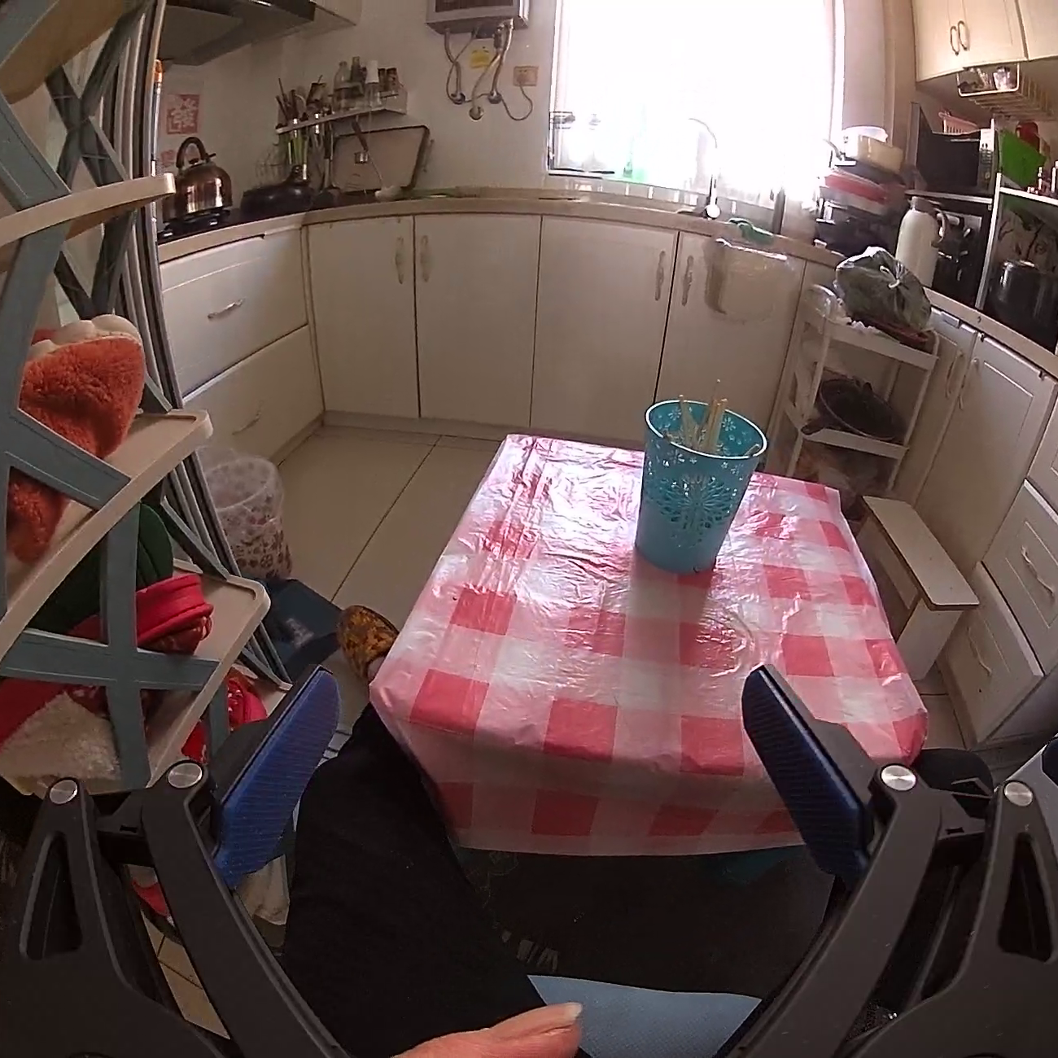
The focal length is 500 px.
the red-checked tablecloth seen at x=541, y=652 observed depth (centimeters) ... 44.6
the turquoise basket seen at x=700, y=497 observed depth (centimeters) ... 47.7
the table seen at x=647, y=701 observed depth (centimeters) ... 40.8
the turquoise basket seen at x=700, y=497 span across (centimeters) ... 11.1
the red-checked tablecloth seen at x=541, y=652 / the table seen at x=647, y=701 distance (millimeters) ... 105
